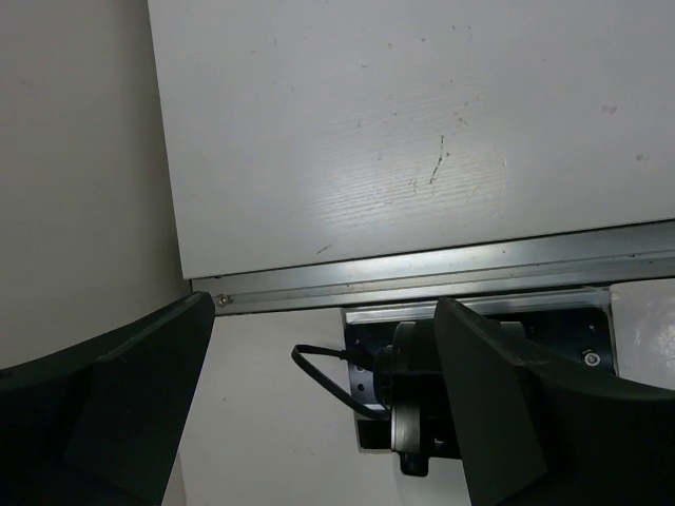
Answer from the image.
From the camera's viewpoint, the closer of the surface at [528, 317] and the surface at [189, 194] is the surface at [528, 317].
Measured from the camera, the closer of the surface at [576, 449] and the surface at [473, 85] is the surface at [576, 449].
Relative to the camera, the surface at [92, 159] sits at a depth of 35.7 cm.
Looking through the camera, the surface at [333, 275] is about 37.0 cm away.
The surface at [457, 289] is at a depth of 33.5 cm.
